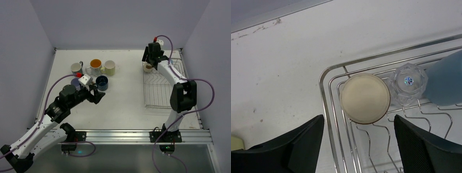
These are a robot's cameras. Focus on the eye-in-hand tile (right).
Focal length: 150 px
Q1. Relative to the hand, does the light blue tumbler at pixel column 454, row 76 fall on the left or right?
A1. That's right.

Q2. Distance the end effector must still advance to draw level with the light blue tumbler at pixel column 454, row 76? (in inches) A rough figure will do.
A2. 2 inches along the approach axis.

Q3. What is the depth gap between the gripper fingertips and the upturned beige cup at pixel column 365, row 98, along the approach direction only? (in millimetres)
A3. The upturned beige cup at pixel column 365, row 98: 43 millimetres.

